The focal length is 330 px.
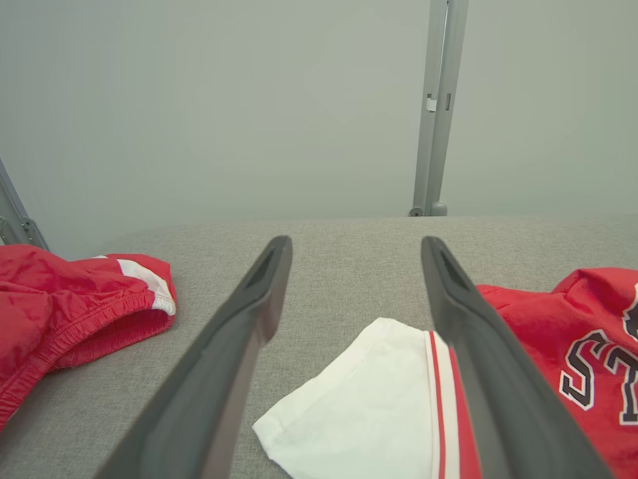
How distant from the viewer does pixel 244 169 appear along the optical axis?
76.2 cm

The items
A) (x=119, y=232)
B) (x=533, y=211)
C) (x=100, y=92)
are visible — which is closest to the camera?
(x=100, y=92)

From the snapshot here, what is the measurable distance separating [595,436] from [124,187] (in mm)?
917

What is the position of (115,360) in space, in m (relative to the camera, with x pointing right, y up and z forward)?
(-0.172, -0.103, 0.288)

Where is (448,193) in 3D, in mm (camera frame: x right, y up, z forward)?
(321, 115, 778)

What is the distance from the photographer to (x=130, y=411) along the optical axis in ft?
0.81

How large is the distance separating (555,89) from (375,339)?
713 millimetres

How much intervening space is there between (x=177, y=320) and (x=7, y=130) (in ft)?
2.52

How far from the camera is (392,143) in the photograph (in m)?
0.71

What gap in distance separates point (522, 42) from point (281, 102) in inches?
19.89

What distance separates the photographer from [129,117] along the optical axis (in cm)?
71.4

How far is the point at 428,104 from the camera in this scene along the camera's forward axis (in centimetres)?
66.8

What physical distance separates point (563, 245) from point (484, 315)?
1.356 ft

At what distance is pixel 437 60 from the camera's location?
0.62 metres

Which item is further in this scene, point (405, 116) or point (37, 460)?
point (405, 116)

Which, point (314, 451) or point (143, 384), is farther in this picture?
point (143, 384)

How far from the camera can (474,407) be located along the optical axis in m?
0.07

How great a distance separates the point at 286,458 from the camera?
0.21m

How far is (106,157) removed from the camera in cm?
76.4

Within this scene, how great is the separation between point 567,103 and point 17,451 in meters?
0.97

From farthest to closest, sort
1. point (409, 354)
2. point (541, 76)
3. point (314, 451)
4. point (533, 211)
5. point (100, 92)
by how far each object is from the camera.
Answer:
point (533, 211) > point (100, 92) > point (541, 76) > point (409, 354) > point (314, 451)

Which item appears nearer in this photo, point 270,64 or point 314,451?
point 314,451

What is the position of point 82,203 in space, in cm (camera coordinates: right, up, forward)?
(-57.9, 9.0, 82.9)
